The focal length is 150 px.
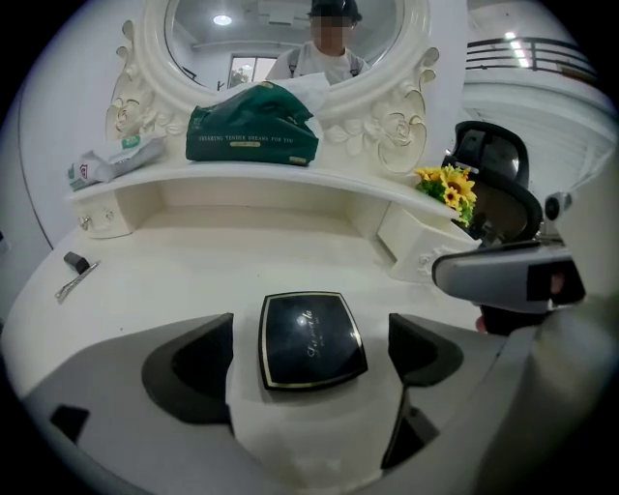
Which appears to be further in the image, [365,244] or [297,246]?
[365,244]

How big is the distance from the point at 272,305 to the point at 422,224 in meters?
0.158

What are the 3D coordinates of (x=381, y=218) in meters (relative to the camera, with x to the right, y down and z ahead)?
(0.107, -0.043, 0.212)

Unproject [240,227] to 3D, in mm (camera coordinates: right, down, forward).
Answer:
(-106, -28, 202)

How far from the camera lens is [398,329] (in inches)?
3.29

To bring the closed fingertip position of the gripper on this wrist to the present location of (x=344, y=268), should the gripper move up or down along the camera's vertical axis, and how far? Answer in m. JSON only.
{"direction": "up", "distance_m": 0.027}

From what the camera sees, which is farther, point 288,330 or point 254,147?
point 254,147

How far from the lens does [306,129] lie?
140 millimetres

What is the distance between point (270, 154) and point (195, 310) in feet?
0.568

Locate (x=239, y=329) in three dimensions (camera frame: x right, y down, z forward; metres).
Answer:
(-0.057, 0.065, 0.099)

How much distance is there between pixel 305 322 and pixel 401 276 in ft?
0.460

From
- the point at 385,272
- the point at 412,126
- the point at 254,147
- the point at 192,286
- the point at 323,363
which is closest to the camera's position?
the point at 323,363

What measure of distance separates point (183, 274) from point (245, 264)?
6.8cm

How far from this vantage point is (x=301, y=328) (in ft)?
0.291

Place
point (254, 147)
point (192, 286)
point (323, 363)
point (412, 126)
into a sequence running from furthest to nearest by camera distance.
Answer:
point (412, 126) → point (254, 147) → point (192, 286) → point (323, 363)

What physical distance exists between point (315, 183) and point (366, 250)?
12.4 centimetres

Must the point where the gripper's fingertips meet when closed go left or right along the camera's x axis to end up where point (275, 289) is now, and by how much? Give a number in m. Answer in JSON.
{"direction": "left", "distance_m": 0.044}

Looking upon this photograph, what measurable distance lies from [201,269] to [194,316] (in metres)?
0.054

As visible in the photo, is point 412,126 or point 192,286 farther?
point 412,126

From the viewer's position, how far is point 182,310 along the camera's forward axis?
0.094 m

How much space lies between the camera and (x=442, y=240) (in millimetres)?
128

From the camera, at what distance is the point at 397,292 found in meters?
0.155

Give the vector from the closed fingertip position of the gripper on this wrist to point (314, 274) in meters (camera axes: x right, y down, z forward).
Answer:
(-0.005, -0.023, 0.050)

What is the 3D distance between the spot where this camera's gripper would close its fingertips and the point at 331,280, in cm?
5.0

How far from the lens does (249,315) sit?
0.360ft

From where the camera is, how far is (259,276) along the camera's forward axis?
14.3cm

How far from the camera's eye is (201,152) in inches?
4.89
